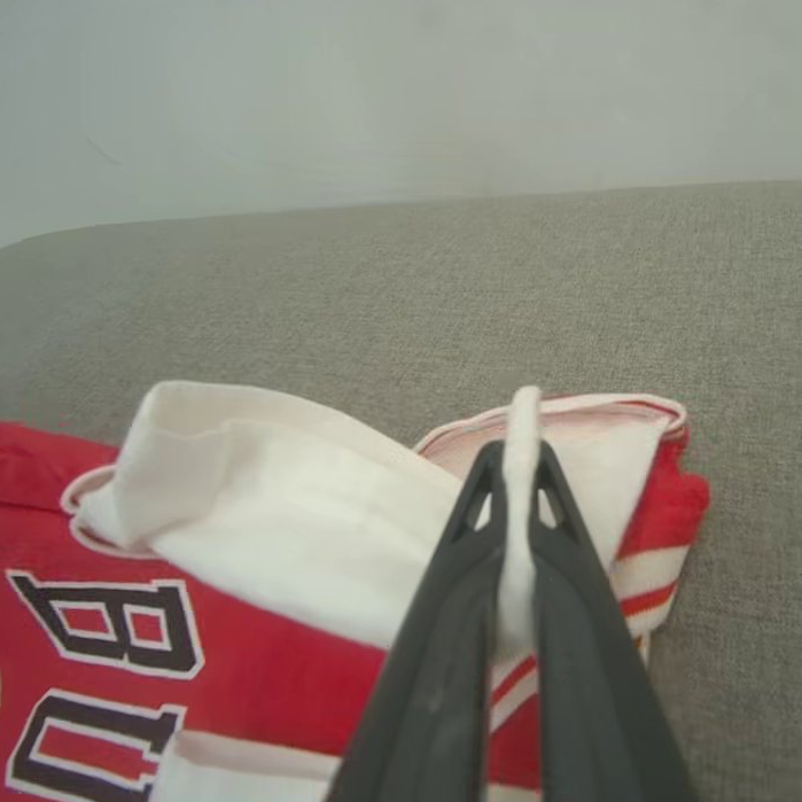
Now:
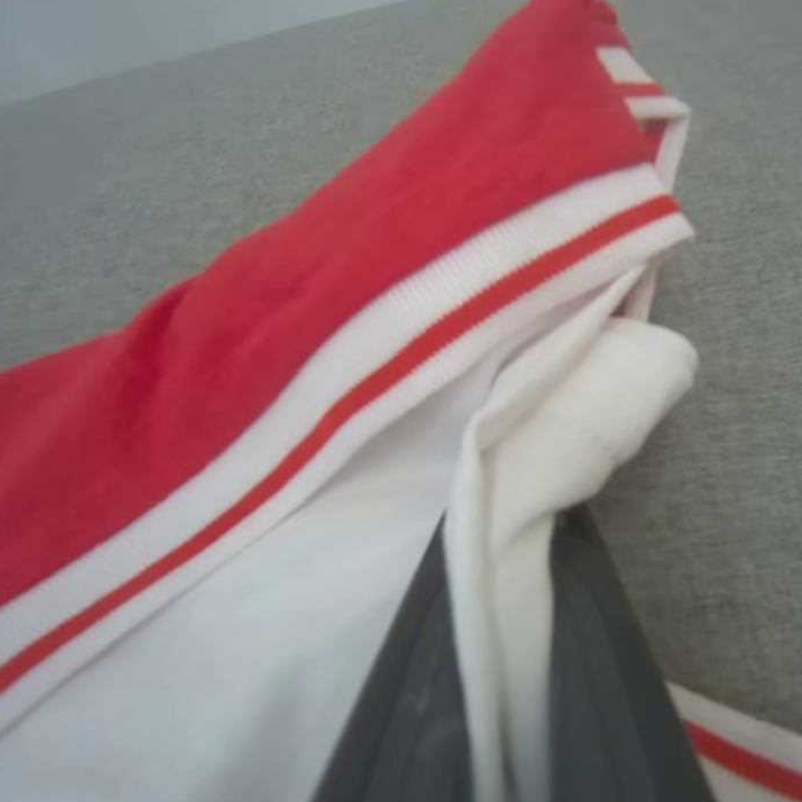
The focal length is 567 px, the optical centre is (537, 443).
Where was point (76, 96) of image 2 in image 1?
[446, 269]
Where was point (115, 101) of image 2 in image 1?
[484, 288]
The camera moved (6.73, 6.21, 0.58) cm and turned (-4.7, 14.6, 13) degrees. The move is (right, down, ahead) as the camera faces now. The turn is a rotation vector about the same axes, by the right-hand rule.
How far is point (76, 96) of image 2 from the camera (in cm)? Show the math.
In image 1: (446, 269)
Lens distortion: too large to triangulate
Estimated depth: about 22.5 cm
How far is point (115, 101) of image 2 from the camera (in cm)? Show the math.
In image 1: (484, 288)
Lens distortion: too large to triangulate
Estimated depth: about 21.5 cm
